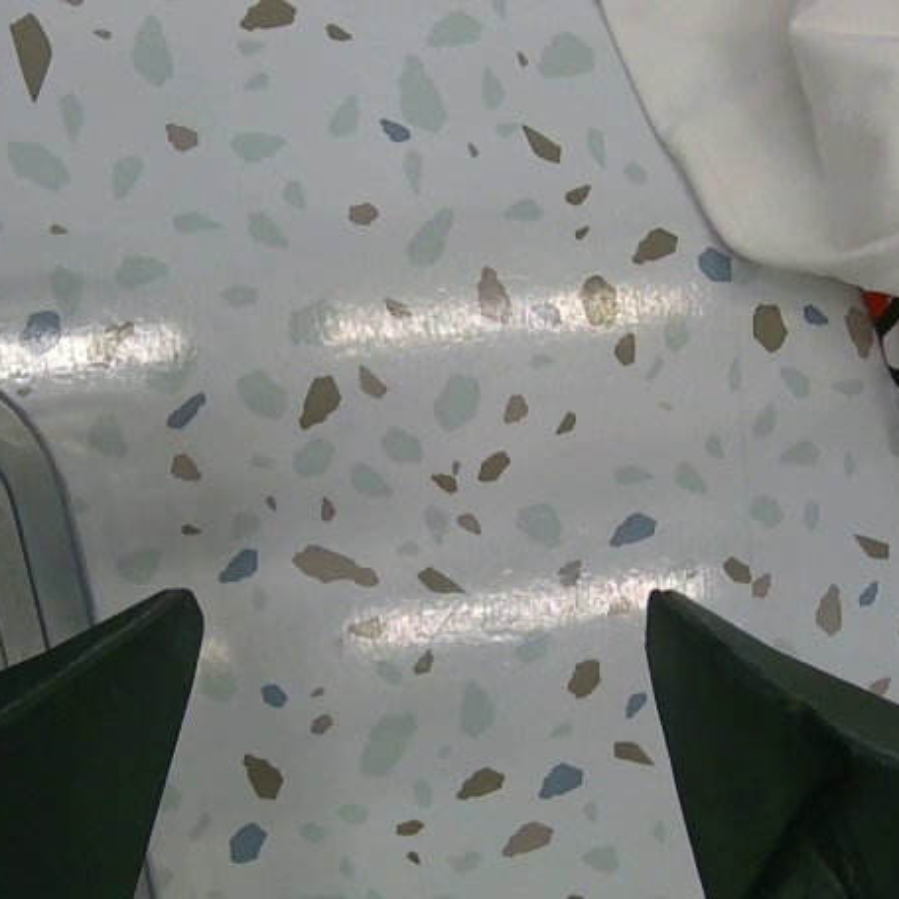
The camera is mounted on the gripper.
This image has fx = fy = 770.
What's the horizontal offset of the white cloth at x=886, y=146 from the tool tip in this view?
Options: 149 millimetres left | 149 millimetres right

149 millimetres right

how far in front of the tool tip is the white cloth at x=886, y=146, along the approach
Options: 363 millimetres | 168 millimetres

168 millimetres

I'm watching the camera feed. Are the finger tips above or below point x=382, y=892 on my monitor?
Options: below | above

above

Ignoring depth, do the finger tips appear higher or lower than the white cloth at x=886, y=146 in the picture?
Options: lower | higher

lower

